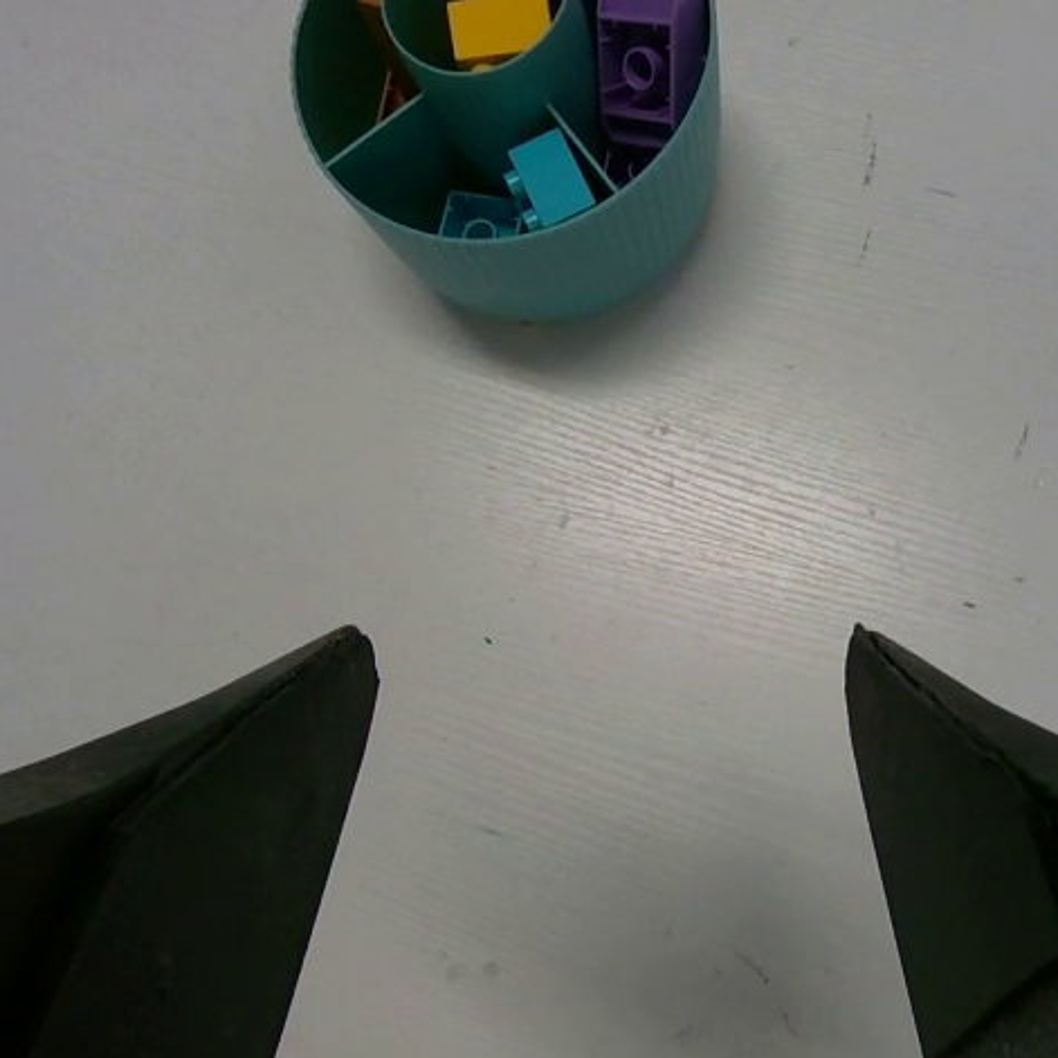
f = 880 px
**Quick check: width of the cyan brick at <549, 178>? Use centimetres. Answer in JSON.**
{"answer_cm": 2.0}

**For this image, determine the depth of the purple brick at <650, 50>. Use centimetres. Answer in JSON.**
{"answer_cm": 29.4}

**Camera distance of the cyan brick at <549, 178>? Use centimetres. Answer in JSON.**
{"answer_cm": 28.9}

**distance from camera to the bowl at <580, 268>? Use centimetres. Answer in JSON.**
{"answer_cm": 30.9}

